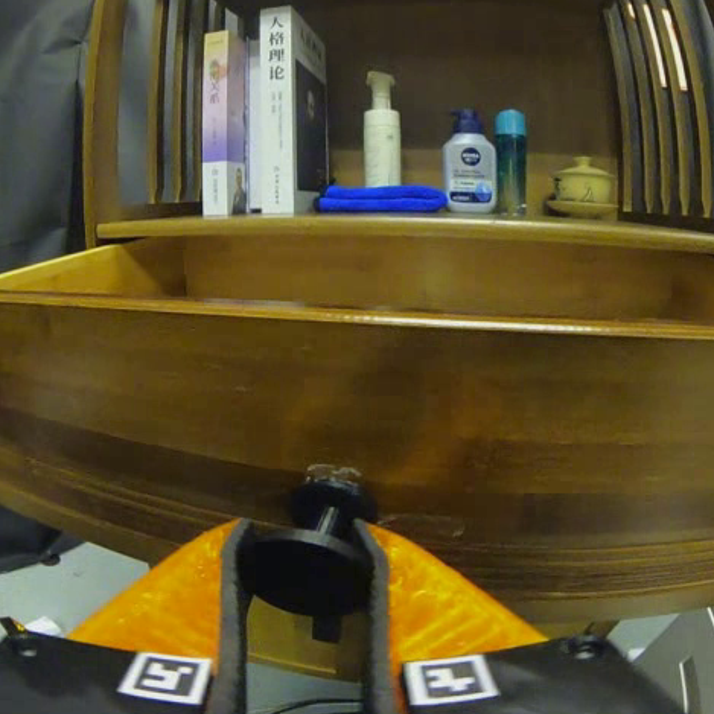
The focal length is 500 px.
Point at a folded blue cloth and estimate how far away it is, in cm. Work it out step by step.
Location: (381, 200)
Opposite edges: (319, 198), (445, 200)
Span in the image = sqrt((445 - 319)^2 + (200 - 198)^2) = 126 px
True span: about 13.4 cm
Distance = focal length * true span / span in the image = 500 * 13.4 / 126 = 53.2 cm
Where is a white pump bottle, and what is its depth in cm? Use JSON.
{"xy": [381, 133], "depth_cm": 54.0}
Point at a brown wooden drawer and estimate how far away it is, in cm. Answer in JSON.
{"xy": [420, 431], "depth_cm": 14.7}
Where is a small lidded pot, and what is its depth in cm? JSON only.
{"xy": [582, 189], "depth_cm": 50.0}
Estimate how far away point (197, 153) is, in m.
0.530
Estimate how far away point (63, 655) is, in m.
0.061
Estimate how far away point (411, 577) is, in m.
0.104
